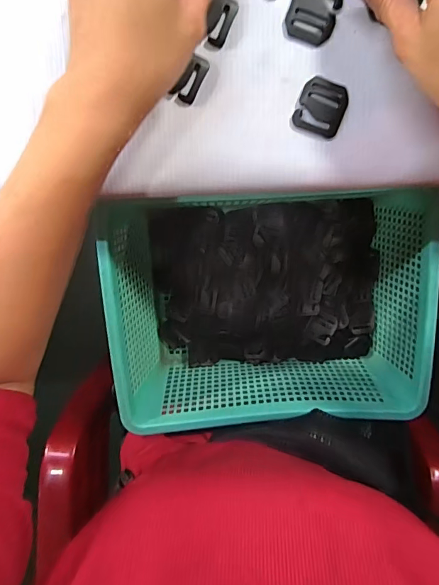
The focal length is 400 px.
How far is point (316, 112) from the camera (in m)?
0.27
